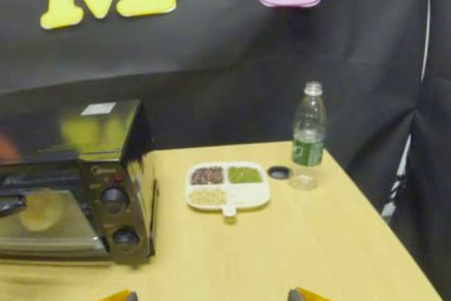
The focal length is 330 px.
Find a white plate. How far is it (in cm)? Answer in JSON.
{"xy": [247, 193], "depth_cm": 59.2}
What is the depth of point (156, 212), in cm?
56.9
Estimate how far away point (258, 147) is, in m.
0.772
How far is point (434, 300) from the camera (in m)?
0.348
